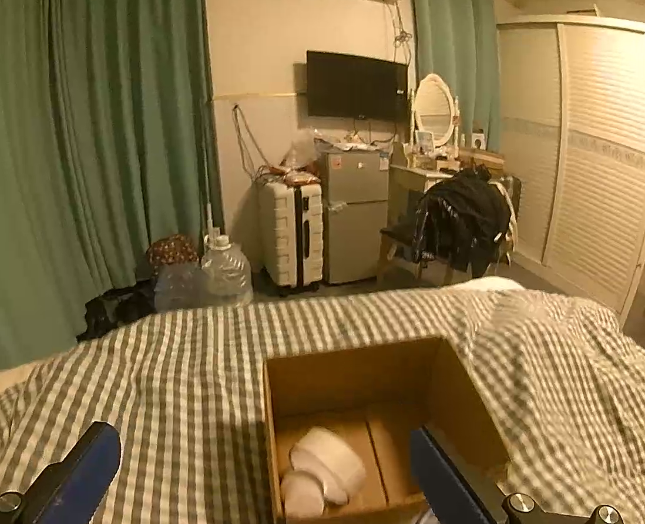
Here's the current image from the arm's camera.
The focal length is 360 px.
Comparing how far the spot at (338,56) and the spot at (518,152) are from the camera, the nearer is the spot at (338,56).
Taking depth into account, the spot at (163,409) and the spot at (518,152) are 3.014 m apart.
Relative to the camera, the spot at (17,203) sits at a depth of 0.978 m.
